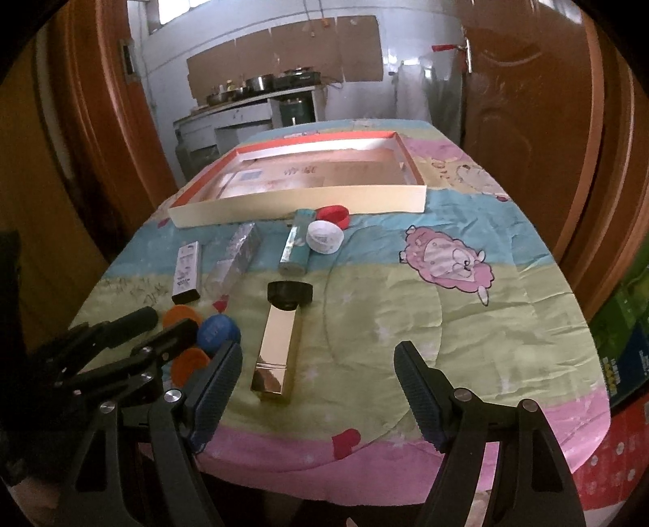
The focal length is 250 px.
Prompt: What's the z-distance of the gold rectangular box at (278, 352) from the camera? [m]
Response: The camera is 0.134 meters from the gold rectangular box at (278, 352).

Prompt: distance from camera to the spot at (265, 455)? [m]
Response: Depth: 0.105 meters.

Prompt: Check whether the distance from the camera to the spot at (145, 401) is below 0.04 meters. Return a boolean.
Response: false

